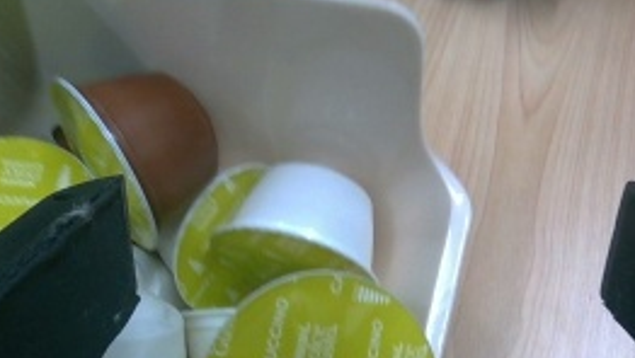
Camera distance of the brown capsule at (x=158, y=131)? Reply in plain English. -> 14 cm, roughly.
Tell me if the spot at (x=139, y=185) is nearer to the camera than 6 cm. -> No
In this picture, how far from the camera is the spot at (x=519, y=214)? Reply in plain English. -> Looks like 21 cm.
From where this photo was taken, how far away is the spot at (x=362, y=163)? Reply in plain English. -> Approximately 16 cm.
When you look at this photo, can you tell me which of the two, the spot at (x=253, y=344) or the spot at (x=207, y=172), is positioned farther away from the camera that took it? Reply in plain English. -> My answer is the spot at (x=207, y=172).
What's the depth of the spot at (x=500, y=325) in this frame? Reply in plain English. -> Close to 19 cm.
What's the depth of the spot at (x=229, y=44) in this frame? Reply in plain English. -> About 14 cm from the camera.
